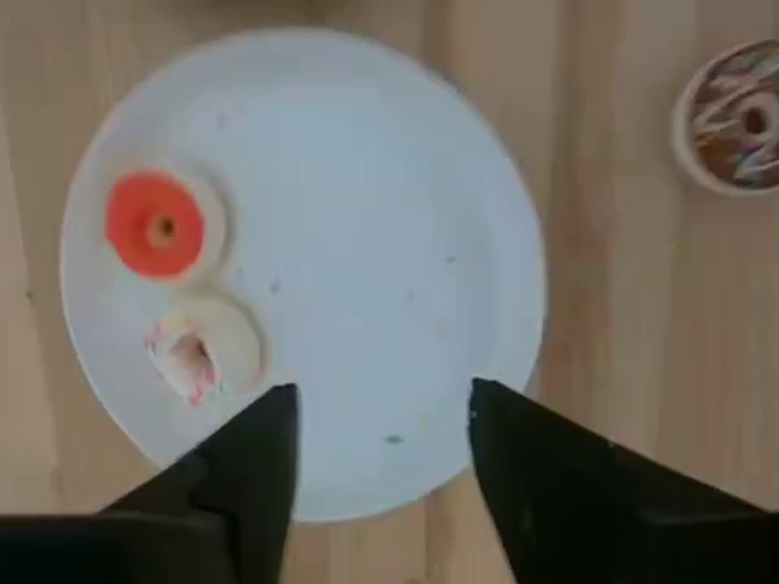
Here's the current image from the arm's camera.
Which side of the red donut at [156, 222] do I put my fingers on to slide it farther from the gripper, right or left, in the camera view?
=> right
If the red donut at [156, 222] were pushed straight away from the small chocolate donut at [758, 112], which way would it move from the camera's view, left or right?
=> left
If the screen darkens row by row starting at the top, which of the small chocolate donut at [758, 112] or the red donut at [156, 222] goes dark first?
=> the small chocolate donut
